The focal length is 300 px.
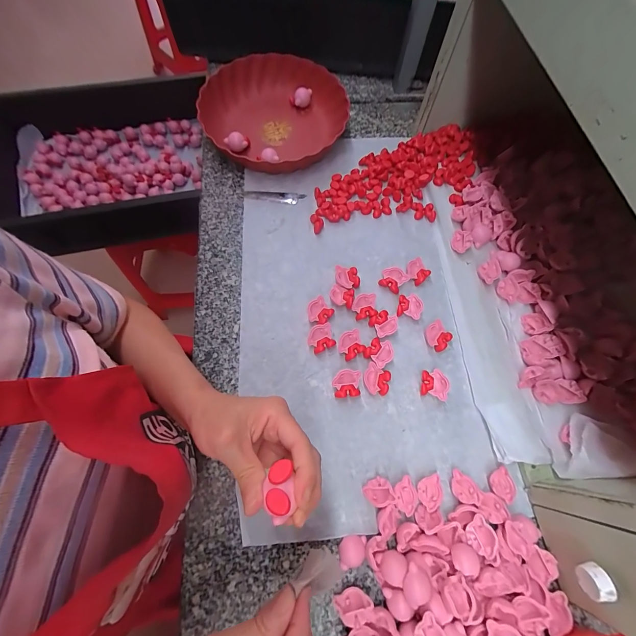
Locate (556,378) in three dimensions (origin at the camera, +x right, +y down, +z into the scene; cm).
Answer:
(29.3, 7.4, 36.9)

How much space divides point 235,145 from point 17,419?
1.618ft

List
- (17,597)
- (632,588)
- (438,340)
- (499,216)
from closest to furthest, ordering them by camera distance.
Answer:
(17,597), (632,588), (438,340), (499,216)

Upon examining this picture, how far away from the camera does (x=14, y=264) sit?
0.206 m

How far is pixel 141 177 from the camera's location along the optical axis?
0.756 m

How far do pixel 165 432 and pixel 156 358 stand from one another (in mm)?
72

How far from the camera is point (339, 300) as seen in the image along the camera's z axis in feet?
1.355

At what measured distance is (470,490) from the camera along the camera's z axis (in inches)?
13.30

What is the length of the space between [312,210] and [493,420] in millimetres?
388

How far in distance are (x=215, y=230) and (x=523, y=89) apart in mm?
521

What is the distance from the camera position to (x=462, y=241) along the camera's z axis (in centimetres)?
44.2

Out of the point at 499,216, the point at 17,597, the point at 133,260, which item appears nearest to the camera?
the point at 17,597

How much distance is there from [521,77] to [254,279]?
0.502 m

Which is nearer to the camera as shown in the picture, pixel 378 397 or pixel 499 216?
pixel 378 397

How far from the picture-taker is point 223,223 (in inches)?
18.44

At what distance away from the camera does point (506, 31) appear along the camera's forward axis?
0.404 metres

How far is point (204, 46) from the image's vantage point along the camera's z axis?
0.554 meters

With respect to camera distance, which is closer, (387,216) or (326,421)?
(326,421)

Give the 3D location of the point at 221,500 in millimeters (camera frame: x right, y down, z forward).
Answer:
(-108, 204, 336)

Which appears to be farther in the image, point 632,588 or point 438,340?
point 438,340

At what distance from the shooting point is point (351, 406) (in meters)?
0.377

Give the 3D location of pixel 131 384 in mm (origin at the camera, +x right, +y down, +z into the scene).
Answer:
(-153, 55, 247)

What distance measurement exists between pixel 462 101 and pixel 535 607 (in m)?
0.658
